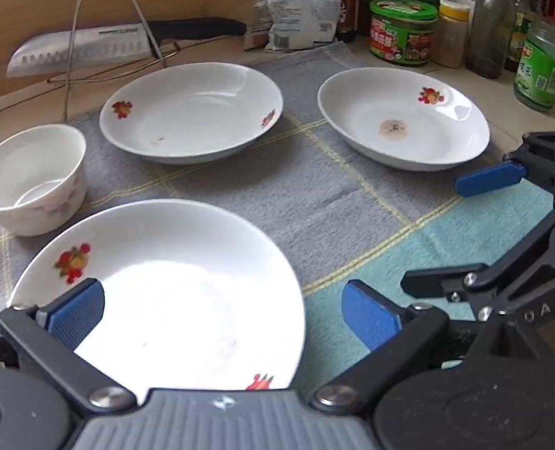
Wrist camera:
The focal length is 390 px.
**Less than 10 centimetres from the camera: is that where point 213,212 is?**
Nope.

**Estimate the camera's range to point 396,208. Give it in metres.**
About 0.307 metres.

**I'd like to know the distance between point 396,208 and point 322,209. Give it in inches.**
About 2.5 inches.

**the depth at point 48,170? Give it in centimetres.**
About 30.2 centimetres.

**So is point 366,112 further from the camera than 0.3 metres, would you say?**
Yep.

